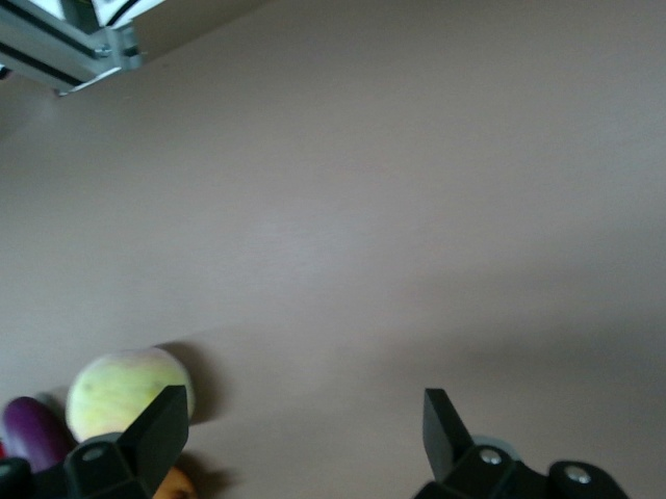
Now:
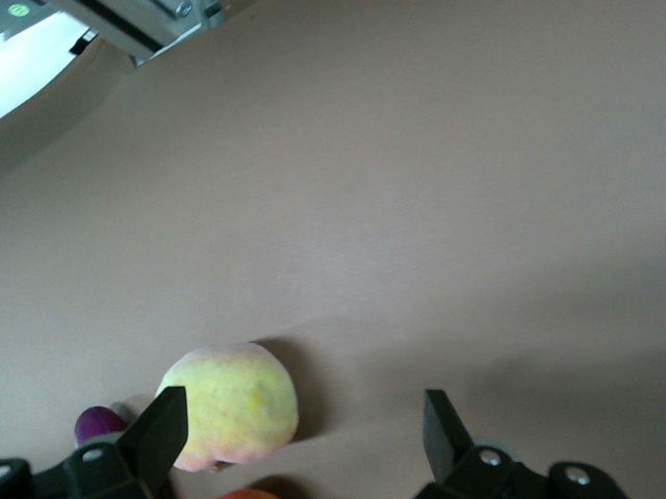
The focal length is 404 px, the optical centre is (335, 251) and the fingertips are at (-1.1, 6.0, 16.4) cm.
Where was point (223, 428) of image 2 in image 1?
[124, 417]
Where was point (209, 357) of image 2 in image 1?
[116, 362]
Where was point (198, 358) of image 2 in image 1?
[107, 362]
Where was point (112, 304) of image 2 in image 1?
[37, 307]
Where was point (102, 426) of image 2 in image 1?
[29, 415]
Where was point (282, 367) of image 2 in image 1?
[180, 367]
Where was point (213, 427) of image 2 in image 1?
[116, 417]
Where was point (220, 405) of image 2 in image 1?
[122, 401]
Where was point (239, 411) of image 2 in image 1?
[138, 404]
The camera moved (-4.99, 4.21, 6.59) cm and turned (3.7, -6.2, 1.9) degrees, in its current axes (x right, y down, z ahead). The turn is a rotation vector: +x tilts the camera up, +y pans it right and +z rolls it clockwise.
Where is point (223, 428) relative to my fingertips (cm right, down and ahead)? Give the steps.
Same point in image 1: (124, 417)
Lens distortion: small
Without the rotation = (124, 417) rotated by (-3.7, 6.2, -1.9) degrees = (178, 446)
Shift in x = 178 - 223 = -45 px
Pixels from centre = 178 - 335 = -157 px
Depth = (focal length * move right - pixels from centre * move ahead) / shift = (404 * (-4.99) - (-157) * 6.59) / (-45) = (-2015.96 - (-1034.63)) / (-45) = -981.33 / (-45) = 21.8 cm
Right of the camera = (x - centre x) * depth / focal length = (223 - 335) * 21.8 / 404 = -6.0 cm
Down from the camera = (y - centre y) * depth / focal length = (428 - 251) * 21.8 / 404 = 9.6 cm
From the fingertips = (right, down, depth) - fingertips = (-6.0, 9.6, 21.8) - (-1.1, 6.0, 16.4) = (-4.9, 3.6, 5.4) cm
Would closing now pinch that exact spot? no
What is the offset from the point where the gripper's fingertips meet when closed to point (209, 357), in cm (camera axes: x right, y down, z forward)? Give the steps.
Same point in image 1: (116, 362)
Lens distortion: small
Without the rotation = (116, 362) rotated by (-3.7, 6.2, -1.9) degrees = (170, 391)
Shift in x = 170 - 209 = -39 px
Pixels from centre = 170 - 335 = -165 px
Depth = (focal length * move right - pixels from centre * move ahead) / shift = (404 * (-4.99) - (-165) * 6.59) / (-39) = (-2015.96 - (-1087.35)) / (-39) = -928.61 / (-39) = 23.8 cm
Right of the camera = (x - centre x) * depth / focal length = (209 - 335) * 23.8 / 404 = -7.4 cm
Down from the camera = (y - centre y) * depth / focal length = (357 - 251) * 23.8 / 404 = 6.2 cm
From the fingertips = (right, down, depth) - fingertips = (-7.4, 6.2, 23.8) - (-1.1, 6.0, 16.4) = (-6.3, 0.2, 7.4) cm
Would closing now pinch that exact spot? no
